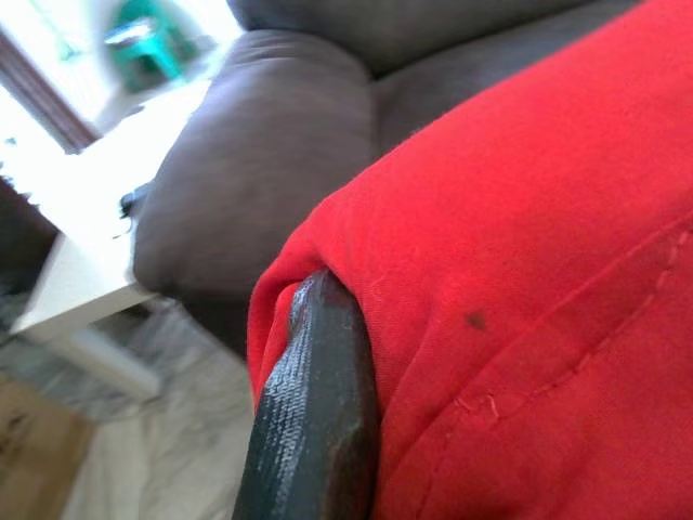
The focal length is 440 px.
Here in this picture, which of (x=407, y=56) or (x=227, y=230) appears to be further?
(x=407, y=56)

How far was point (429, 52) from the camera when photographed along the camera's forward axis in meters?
0.84

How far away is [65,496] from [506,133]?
47.54 inches

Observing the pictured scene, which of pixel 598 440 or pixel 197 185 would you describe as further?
pixel 197 185

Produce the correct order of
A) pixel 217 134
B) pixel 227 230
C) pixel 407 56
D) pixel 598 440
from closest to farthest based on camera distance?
pixel 598 440, pixel 227 230, pixel 217 134, pixel 407 56

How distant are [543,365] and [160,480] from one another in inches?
41.17

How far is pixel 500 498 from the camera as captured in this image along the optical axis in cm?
5.6

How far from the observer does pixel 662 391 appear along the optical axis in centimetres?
5.3

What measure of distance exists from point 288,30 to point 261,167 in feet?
1.62

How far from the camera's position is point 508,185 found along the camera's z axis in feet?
0.20

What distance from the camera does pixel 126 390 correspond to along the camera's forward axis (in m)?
1.01

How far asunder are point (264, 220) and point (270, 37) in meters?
0.53

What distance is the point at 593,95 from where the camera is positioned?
6.3 cm

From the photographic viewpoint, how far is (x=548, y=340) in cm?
5.6

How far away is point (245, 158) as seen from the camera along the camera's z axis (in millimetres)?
463

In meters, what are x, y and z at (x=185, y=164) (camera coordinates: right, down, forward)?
(-0.179, -0.104, 0.477)

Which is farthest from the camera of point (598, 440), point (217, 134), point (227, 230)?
point (217, 134)

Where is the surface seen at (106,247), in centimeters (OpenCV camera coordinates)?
(-50.1, -2.5, 89.9)

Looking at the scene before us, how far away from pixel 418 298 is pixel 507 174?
21 millimetres

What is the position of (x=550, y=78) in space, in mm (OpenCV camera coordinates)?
(31, -28, 68)

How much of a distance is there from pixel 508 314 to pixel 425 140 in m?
0.03

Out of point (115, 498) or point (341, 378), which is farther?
point (115, 498)

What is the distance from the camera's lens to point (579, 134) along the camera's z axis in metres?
0.06
